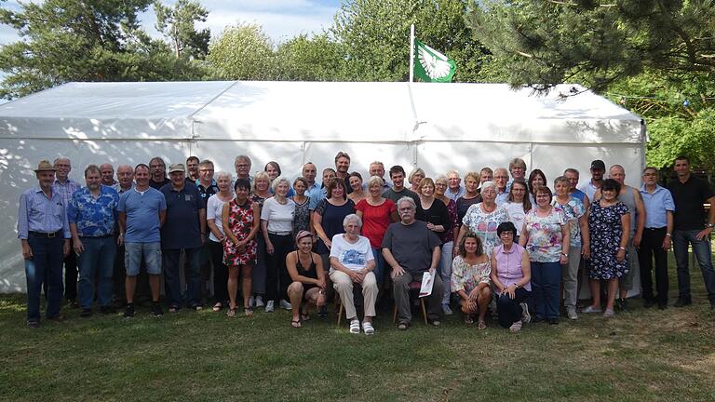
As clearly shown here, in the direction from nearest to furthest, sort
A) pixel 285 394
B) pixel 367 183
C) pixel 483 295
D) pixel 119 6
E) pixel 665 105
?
1. pixel 285 394
2. pixel 483 295
3. pixel 367 183
4. pixel 665 105
5. pixel 119 6

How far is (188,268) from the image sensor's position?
6184mm

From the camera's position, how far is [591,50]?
202 inches

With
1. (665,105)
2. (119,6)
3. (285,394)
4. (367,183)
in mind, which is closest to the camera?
(285,394)

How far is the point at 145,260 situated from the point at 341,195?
1987 millimetres

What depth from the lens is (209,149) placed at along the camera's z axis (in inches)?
280

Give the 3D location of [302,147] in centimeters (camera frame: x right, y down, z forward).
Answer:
(-65, -63, 716)

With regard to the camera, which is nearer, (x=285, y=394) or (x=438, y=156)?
(x=285, y=394)

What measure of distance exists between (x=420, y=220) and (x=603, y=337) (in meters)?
1.92

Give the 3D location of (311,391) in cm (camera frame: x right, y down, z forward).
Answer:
(-30, 122, 394)

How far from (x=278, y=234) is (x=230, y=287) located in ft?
2.28

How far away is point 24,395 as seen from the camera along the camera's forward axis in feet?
12.9

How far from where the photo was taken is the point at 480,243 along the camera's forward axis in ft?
18.4

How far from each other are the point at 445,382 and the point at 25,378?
2.90 m

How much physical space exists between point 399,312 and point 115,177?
3.80 m

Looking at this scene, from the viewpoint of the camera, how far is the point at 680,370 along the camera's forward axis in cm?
443

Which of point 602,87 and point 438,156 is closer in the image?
point 602,87

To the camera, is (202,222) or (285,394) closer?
(285,394)

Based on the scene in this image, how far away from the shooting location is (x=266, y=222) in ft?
19.9

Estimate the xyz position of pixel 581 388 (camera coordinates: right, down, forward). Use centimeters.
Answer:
(148, 124, 404)

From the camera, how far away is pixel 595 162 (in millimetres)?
6371

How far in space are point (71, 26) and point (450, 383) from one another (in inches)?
994

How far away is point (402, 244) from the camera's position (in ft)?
18.6
